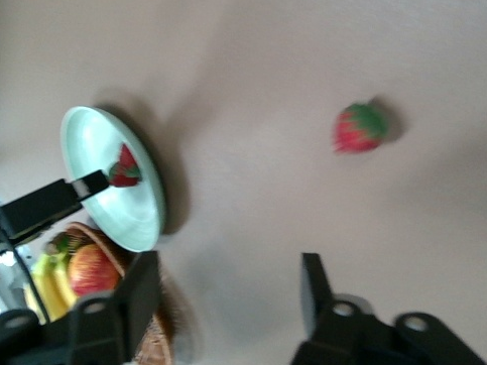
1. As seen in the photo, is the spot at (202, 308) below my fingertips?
yes
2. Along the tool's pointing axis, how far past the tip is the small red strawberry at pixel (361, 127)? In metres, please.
0.102
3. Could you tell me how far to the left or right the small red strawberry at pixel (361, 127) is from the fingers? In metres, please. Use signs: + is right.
0.081
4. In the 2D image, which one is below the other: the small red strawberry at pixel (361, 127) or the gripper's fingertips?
the gripper's fingertips
